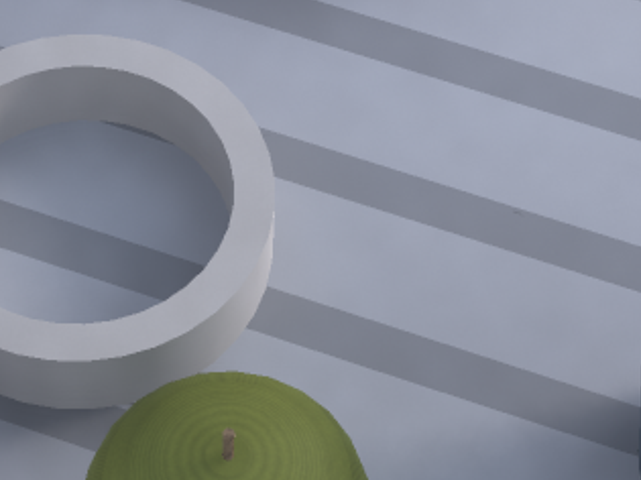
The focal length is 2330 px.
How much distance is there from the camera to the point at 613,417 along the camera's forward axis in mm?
574

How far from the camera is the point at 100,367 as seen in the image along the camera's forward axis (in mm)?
552

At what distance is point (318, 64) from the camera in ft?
2.06

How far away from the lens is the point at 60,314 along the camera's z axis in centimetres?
58.2

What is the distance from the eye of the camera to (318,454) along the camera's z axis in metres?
0.50
